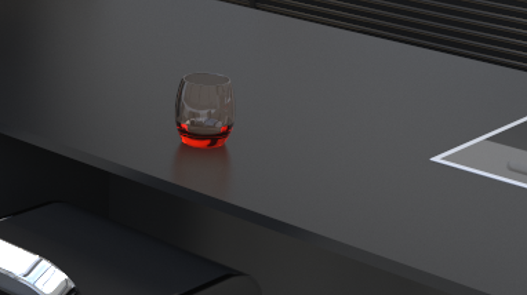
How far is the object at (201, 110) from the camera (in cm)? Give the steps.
Edges: (204, 72), (204, 147)
Real size ~ 12.0 cm
Size in the image = 147 - 72 = 75 px
Focal length ~ 1220 px
Distance = focal length * real size / size in the image = 1220 * 12.0 / 75 = 195.2 cm
